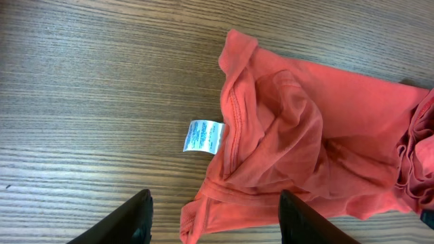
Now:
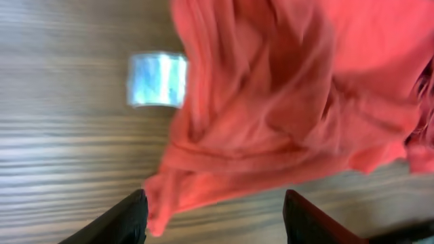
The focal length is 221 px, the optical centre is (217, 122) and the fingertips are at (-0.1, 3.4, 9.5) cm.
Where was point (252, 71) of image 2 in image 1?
[266, 136]
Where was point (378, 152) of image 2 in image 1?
[370, 202]
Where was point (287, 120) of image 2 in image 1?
[290, 170]
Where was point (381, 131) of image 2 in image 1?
[364, 184]
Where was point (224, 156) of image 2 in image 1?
[243, 192]
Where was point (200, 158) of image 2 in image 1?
[226, 192]
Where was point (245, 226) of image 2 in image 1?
out of view
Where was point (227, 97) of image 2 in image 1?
[248, 151]
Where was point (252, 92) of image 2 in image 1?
[265, 149]
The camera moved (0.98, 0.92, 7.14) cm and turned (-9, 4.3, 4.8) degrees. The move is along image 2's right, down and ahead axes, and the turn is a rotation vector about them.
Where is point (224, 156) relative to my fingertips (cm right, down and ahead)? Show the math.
Same point in image 1: (243, 192)
Lens distortion: small
With the camera's turn undone = (243, 192) rotated by (9, -4.3, -4.8) degrees = (230, 153)
Disparity in x = 230 − 224 = 6 px, too small to triangulate
Depth ≈ 18.5 cm
Right of the camera = (x − centre x) × depth / focal length = (224 − 217) × 18.5 / 221 = 0.6 cm
Down from the camera = (y − centre y) × depth / focal length = (156 − 122) × 18.5 / 221 = 2.8 cm
Offset = (right, down, depth) − fingertips = (0.6, 2.8, 18.5) − (-0.1, 3.4, 9.5) = (0.7, -0.6, 9.0) cm
If I closed now, would that point be between the fingertips? no
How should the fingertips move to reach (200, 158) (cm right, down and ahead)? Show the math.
Same point in image 1: (226, 192)
Lens distortion: small
With the camera's turn undone = (226, 192) rotated by (9, -4.3, -4.8) degrees = (214, 155)
Disparity in x = 214 − 200 = 14 px
Pixels from centre = 214 − 217 = -3 px
Depth = (focal length × move right − pixels from centre × move ahead) / disparity = (221 × 0.98 − (-3) × 7.14) / 14 = (216.58 − (-21.42)) / 14 = 238 / 14 = 17.0 cm
Right of the camera = (x − centre x) × depth / focal length = (200 − 217) × 17.0 / 221 = -1.3 cm
Down from the camera = (y − centre y) × depth / focal length = (158 − 122) × 17.0 / 221 = 2.8 cm
Offset = (right, down, depth) − fingertips = (-1.3, 2.8, 17.0) − (-0.1, 3.4, 9.5) = (-1.2, -0.6, 7.5) cm
If I closed now, would that point be between the fingertips? no
